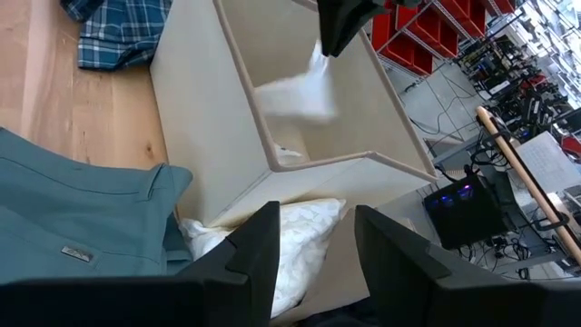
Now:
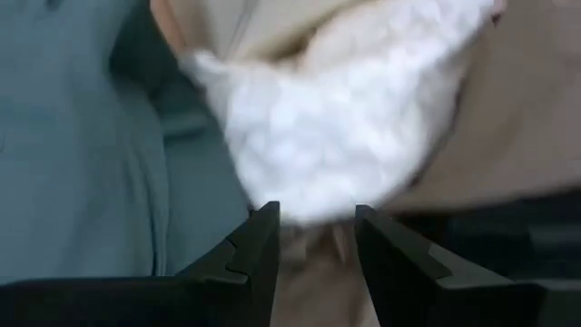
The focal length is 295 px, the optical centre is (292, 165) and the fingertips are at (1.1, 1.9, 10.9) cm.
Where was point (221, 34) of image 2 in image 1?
[208, 214]
